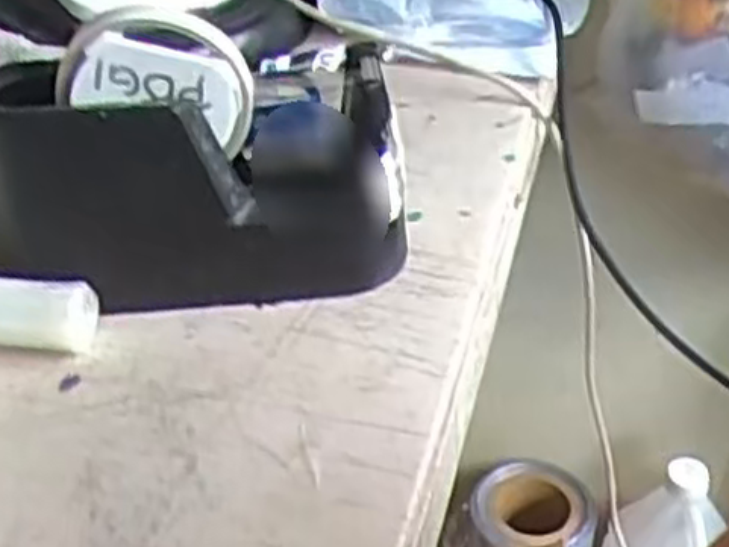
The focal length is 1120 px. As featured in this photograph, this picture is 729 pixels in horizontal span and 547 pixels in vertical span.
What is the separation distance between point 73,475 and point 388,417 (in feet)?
0.415

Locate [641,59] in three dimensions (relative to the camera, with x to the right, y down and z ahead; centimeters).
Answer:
(20.1, -15.5, 80.3)

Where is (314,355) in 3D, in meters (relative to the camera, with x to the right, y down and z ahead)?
(-0.022, 0.036, 0.497)

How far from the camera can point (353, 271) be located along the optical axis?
0.533m

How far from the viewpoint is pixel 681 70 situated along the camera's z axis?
0.755 meters

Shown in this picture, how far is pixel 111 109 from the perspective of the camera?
480mm

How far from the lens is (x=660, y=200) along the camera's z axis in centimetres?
91.7

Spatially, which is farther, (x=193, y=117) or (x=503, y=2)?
(x=503, y=2)

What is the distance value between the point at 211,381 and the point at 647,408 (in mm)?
692

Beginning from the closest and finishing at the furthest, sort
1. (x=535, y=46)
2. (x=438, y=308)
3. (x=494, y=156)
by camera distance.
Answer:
(x=438, y=308) < (x=494, y=156) < (x=535, y=46)

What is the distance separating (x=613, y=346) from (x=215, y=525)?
66.4cm

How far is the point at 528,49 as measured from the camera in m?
0.736

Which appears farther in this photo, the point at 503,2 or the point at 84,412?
the point at 503,2

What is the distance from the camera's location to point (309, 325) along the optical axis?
1.688ft

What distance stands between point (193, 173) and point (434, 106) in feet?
0.803

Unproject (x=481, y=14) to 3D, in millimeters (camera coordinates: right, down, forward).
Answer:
(78, -173, 742)

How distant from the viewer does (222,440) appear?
0.454m

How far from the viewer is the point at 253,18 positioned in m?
0.793

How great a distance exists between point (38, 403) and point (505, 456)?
771 mm

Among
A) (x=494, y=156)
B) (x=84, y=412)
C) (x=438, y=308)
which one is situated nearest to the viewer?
(x=84, y=412)

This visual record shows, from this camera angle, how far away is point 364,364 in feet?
1.612

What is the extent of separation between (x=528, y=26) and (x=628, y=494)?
0.633 meters
